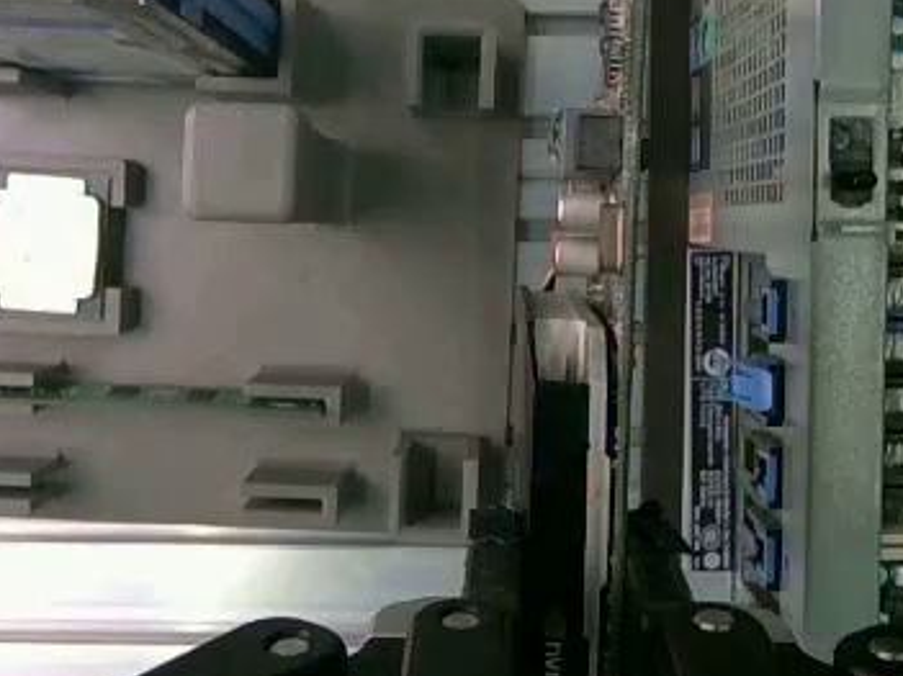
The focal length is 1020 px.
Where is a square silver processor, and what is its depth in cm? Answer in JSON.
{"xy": [42, 219], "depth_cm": 36.9}
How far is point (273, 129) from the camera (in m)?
0.246
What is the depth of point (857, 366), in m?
0.225
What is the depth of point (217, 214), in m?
0.247
